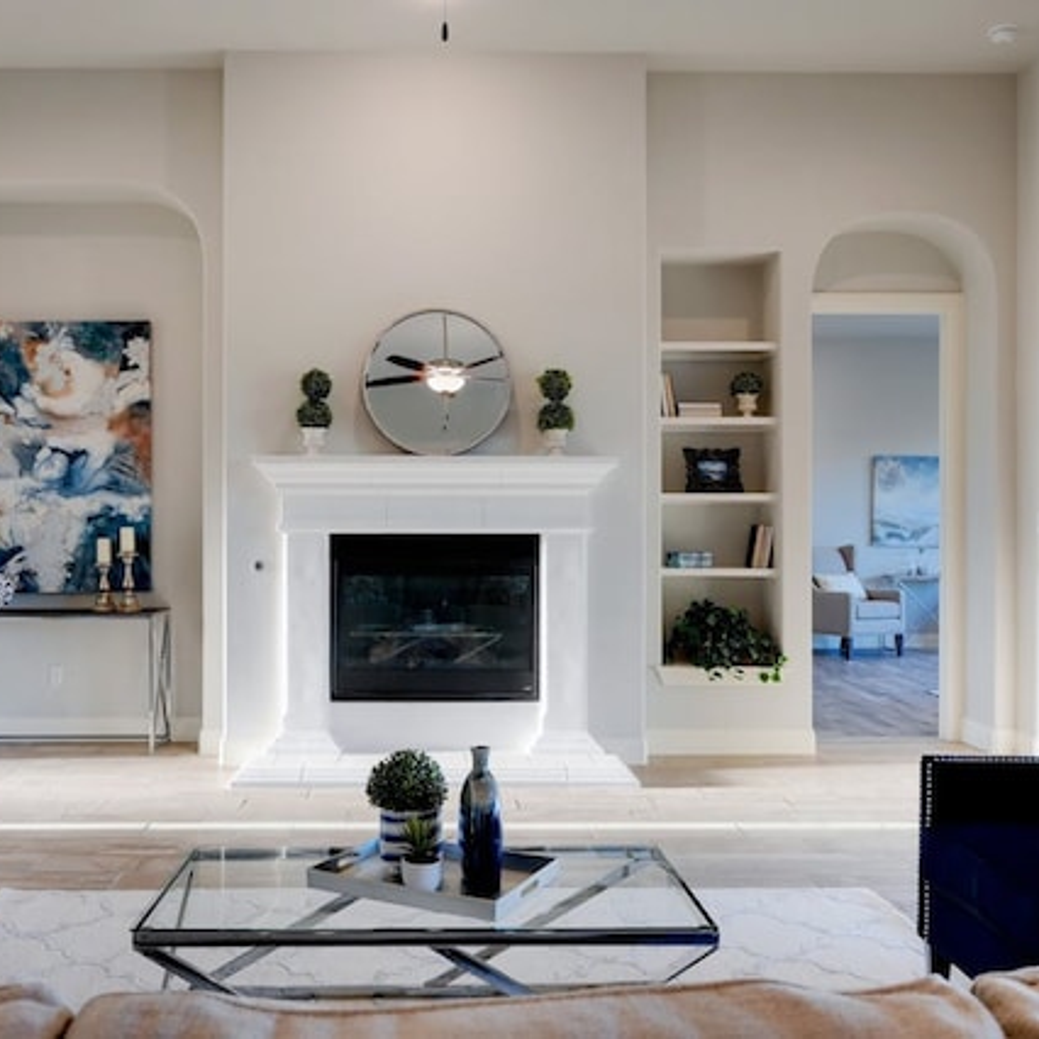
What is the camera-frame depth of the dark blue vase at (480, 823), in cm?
254.2
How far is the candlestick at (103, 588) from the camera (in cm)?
579.7
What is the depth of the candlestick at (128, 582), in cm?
580.5
